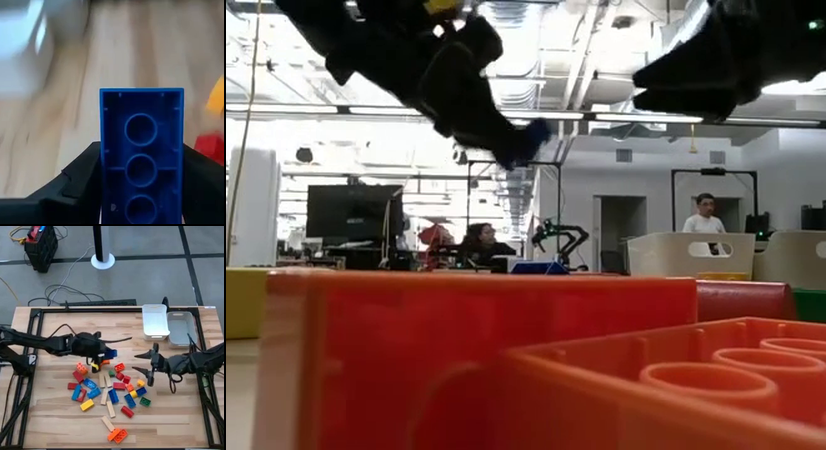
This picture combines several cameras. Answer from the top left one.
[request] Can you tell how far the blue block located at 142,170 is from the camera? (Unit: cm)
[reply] 9 cm.
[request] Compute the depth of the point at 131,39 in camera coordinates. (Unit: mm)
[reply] 396 mm.
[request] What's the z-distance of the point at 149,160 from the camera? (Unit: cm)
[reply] 9 cm.
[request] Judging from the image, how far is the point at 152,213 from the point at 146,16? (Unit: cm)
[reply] 42 cm.
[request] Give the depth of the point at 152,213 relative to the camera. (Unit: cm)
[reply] 9 cm.
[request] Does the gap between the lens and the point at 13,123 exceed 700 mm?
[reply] No.
